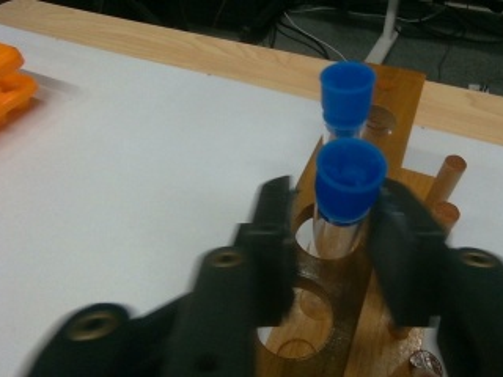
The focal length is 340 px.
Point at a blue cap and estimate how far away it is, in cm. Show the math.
Location: (351, 164)
Edges: (348, 224), (352, 139)
Span in pixels = √((352 - 348)² + (224 - 139)²) = 85 px
Physical span ≈ 1.9 cm
Depth = focal length × physical span / span in pixels = 340 × 1.9 / 85 = 7.6 cm
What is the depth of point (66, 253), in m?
0.207
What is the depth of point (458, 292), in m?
0.065
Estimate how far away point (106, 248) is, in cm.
20.9
